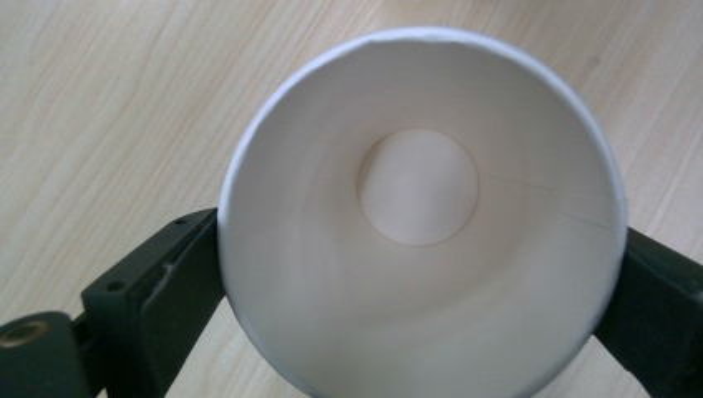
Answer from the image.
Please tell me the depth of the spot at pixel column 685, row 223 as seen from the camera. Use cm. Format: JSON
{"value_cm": 18.4}
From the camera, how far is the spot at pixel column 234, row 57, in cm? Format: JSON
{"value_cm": 20.1}
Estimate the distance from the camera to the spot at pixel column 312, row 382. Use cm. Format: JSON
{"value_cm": 8.0}
